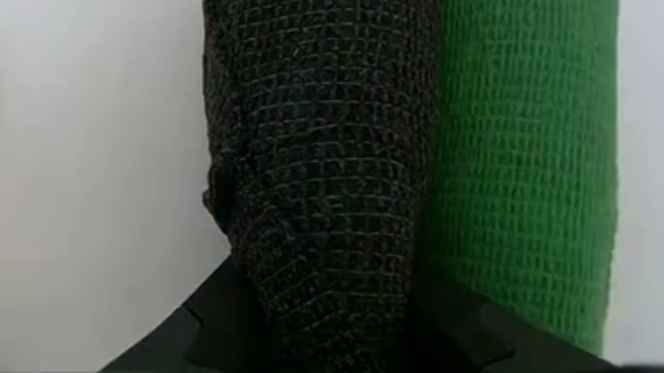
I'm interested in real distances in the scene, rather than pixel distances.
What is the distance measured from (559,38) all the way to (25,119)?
10.7cm

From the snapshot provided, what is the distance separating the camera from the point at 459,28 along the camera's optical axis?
9.9cm

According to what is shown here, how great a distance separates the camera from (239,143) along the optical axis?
82mm

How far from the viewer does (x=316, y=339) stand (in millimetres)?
76

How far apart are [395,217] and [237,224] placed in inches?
0.96

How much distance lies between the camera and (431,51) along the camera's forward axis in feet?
0.289

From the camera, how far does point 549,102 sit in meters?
0.095

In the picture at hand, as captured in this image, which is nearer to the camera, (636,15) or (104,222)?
(104,222)

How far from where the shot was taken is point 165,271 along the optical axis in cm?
11.3

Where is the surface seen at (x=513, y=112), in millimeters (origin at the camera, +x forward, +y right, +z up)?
(95, 30, 13)

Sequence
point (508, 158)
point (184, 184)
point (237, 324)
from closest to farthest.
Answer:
1. point (237, 324)
2. point (508, 158)
3. point (184, 184)

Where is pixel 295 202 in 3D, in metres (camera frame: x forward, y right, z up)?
(0.078, -0.006, -0.002)

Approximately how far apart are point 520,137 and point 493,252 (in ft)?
0.065

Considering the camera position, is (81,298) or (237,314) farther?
(81,298)

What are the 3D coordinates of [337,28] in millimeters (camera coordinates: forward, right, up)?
(80, 1, 24)

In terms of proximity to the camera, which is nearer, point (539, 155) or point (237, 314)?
point (237, 314)

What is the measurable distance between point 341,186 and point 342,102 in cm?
1.2

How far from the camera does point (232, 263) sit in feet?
0.295

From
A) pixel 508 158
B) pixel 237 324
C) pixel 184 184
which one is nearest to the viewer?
pixel 237 324

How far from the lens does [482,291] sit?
0.306ft

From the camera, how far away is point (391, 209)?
80 millimetres

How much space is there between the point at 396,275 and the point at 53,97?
0.083 meters
